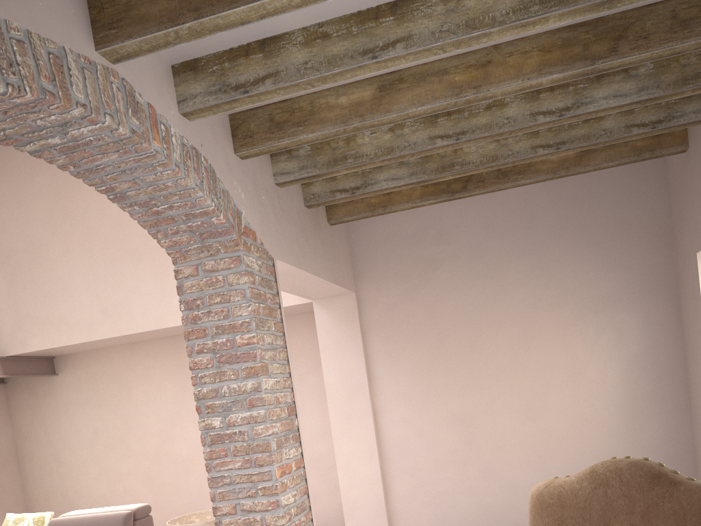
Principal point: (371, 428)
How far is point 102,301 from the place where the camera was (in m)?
5.92

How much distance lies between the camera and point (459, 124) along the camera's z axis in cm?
339

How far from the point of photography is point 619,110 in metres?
3.28

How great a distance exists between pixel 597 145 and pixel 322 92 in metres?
1.80

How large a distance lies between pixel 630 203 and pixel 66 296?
16.8ft

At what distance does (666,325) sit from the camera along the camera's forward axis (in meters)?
4.83

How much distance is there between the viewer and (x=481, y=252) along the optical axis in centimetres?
509

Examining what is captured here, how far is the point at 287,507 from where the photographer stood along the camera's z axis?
10.8 ft

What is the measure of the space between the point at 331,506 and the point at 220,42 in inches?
177

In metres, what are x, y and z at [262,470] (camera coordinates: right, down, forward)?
(-0.56, 0.22, 3.21)

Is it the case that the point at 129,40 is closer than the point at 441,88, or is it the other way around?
the point at 129,40

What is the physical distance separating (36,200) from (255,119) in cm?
395

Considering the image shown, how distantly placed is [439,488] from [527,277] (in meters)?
1.90

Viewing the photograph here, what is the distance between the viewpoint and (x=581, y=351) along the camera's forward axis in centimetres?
499

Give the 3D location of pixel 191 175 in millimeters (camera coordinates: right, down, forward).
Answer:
(-774, -1088, 2666)

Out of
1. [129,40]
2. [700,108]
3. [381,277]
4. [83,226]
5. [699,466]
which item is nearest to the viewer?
[129,40]

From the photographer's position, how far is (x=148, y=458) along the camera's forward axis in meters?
6.76

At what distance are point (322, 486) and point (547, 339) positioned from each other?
2672 millimetres

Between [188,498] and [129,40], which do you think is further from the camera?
[188,498]

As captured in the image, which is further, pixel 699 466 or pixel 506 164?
pixel 699 466

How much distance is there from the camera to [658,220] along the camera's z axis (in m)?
4.77

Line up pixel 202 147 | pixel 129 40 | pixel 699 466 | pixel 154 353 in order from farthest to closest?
pixel 154 353, pixel 699 466, pixel 202 147, pixel 129 40

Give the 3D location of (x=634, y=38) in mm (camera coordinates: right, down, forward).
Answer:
(1138, -1688, 2682)
